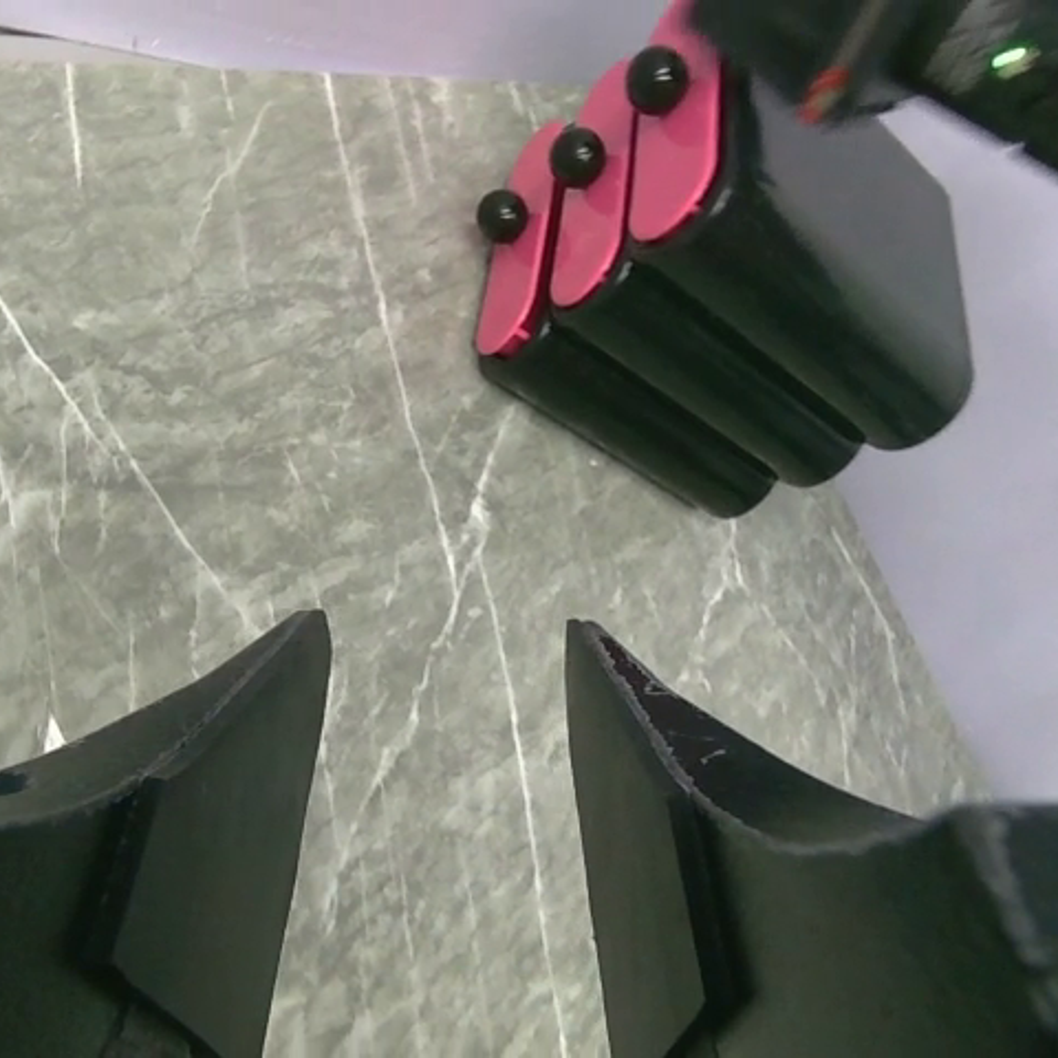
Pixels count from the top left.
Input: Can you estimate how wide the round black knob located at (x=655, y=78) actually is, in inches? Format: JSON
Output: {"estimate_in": 1.1}
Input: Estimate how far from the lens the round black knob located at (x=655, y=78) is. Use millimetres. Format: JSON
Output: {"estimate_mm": 400}
